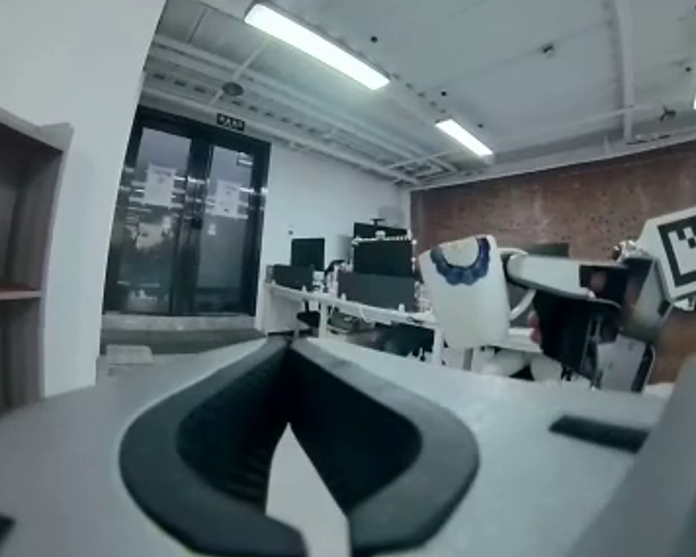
Q1. How far back from the lens is the point at (x=65, y=298)?
A1. ~1.6 ft

Q2. How far back from the lens is the point at (x=294, y=329)?
A2. ~13.4 ft

Q3. How far back from the lens is the point at (x=147, y=2)?
A3. ~1.5 ft

Q4. How far back from the lens is the point at (x=190, y=339)?
A4. ~9.9 ft

Q5. How far back from the lens is the point at (x=521, y=264)?
A5. ~0.9 ft

Q6. How far back from the lens is the point at (x=374, y=137)?
A6. ~11.5 ft

